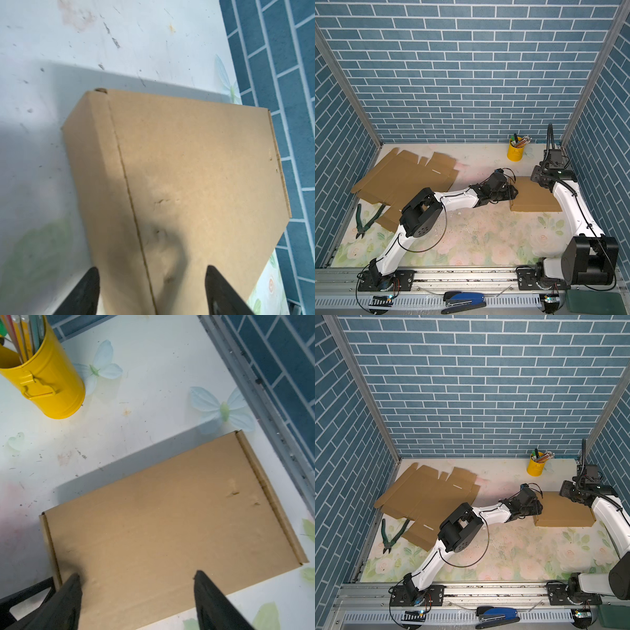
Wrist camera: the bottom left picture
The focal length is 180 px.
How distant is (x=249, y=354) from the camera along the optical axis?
14.82 inches

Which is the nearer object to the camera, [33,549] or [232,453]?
[232,453]

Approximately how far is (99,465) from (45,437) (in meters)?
0.117

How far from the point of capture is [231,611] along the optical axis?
2.73 inches

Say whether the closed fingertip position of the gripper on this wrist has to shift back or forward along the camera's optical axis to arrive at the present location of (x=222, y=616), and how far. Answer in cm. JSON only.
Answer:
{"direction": "back", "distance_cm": 2.5}

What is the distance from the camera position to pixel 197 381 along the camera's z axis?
0.324 meters

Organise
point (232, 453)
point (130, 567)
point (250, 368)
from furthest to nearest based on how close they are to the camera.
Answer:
point (250, 368) > point (232, 453) > point (130, 567)

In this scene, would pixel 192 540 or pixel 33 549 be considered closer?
pixel 192 540

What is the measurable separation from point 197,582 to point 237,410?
0.286m

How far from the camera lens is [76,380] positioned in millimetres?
289

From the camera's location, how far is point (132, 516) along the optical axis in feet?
0.717

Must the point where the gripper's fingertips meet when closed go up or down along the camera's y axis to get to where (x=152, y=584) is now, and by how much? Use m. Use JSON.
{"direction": "down", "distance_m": 0.068}

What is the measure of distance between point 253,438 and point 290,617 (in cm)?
23.3

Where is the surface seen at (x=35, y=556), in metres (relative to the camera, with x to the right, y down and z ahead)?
(-0.197, 0.127, 0.258)

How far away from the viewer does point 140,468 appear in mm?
290

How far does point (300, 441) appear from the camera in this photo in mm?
339

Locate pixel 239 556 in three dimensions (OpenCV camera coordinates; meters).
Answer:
(0.092, 0.090, 0.213)

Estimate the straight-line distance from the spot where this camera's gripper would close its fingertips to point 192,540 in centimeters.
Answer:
13.6

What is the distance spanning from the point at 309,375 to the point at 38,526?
1.516ft

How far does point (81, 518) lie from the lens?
0.218 metres

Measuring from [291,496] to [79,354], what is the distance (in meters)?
0.428

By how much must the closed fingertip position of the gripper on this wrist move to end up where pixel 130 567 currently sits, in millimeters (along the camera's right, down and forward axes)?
(-20, 53, 115)

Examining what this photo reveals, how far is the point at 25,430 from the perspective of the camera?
0.306m

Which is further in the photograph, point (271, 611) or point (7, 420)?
point (7, 420)

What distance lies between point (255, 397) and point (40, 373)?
34.3 centimetres

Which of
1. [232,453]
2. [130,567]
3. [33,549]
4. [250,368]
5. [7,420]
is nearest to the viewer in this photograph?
[130,567]

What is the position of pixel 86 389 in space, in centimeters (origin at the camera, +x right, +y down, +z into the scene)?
(-13.3, -14.5, 32.2)
